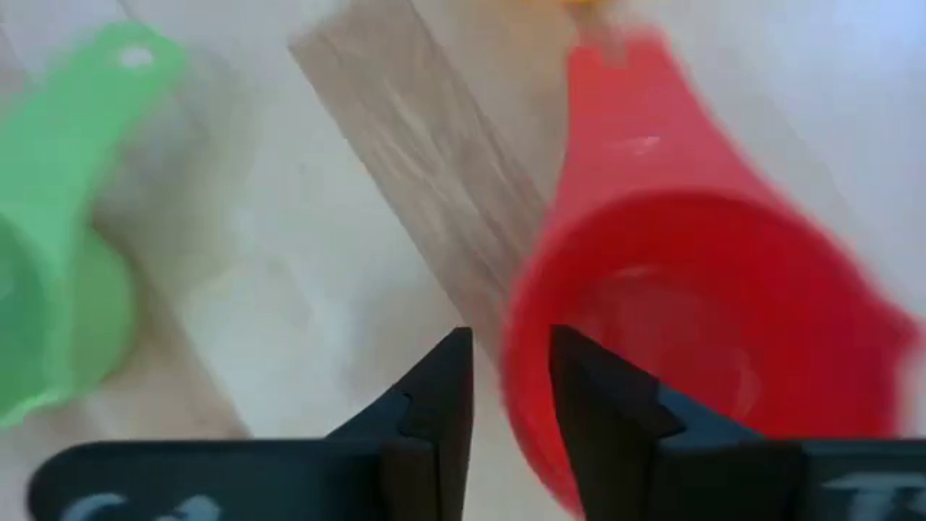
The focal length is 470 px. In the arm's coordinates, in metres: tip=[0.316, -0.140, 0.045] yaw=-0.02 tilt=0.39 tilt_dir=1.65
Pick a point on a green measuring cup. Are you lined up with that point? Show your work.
Green measuring cup: pixel (65, 281)
Going straight down, the gripper lands at: (503, 326)
Error right in the image ~ -0.124 m
Error up in the image ~ 0.016 m
Image right, in the arm's axes = (cos(yaw), sin(yaw)) = (cos(-0.02), sin(-0.02)) = (1.000, -0.020)
Image up, in the arm's axes = (-sin(yaw), cos(yaw)) = (0.020, 1.000)
Move = error right * image right + error up * image up = -0.124 * (1.000, -0.020) + 0.016 * (0.020, 1.000) = (-0.124, 0.018) m
Target = tip + move = (0.316, -0.140) + (-0.124, 0.018) = (0.192, -0.122) m
Distance to move = sqrt((-0.124)**2 + 0.018**2) = 0.125 m
Lined up (within 0.02 m)? 0.125 >= 0.02, so no
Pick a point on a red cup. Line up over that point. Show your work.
Red cup: pixel (683, 267)
Going straight down, the gripper lands at: (503, 326)
Error right in the image ~ 0.056 m
Error up in the image ~ 0.020 m
Image right, in the arm's axes = (cos(yaw), sin(yaw)) = (cos(-0.02), sin(-0.02)) = (1.000, -0.020)
Image up, in the arm's axes = (-sin(yaw), cos(yaw)) = (0.020, 1.000)
Move = error right * image right + error up * image up = 0.056 * (1.000, -0.020) + 0.020 * (0.020, 1.000) = (0.056, 0.019) m
Target = tip + move = (0.316, -0.140) + (0.056, 0.019) = (0.372, -0.121) m
Distance to move = sqrt(0.056**2 + 0.019**2) = 0.059 m
Lined up before the move (within 0.02 m)? 0.059 >= 0.02, so no
